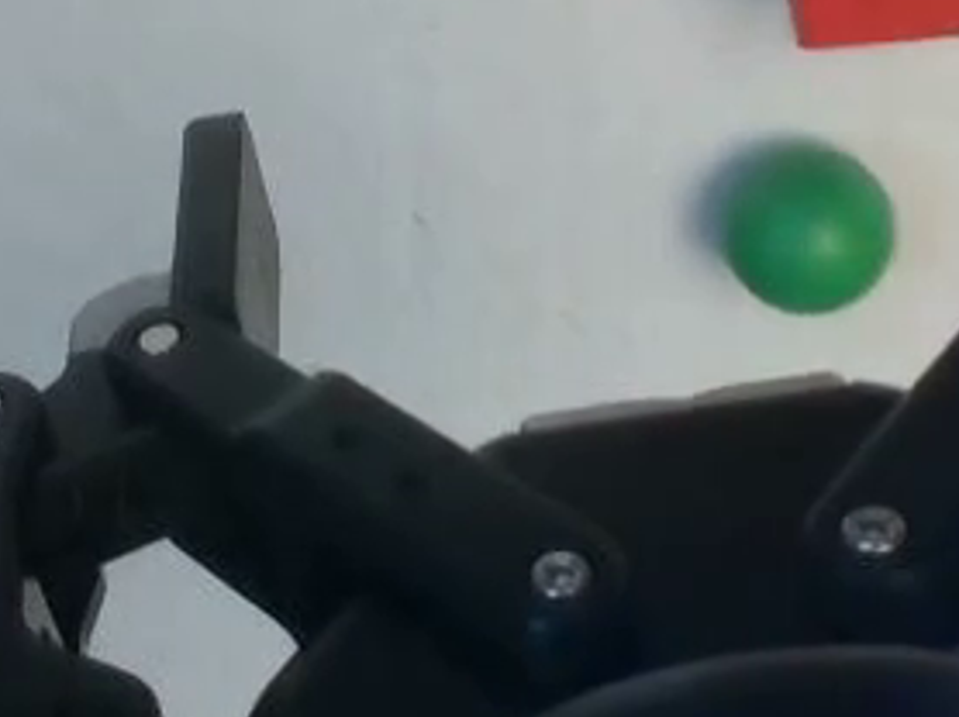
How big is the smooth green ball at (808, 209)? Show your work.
Actual size: about 4.3 cm
Opposite edges: (808, 143), (808, 311)
Size in the image = 311 - 143 = 168 px
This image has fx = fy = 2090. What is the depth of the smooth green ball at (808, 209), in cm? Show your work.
Depth = focal length * actual size / size in the image = 2090 * 4.3 / 168 = 53.5 cm
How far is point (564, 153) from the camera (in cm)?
55.5
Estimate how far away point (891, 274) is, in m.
0.575
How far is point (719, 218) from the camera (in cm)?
56.6
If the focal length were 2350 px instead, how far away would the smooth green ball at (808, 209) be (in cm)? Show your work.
Depth = focal length * actual size / size in the image = 2350 * 4.3 / 168 = 60.1 cm
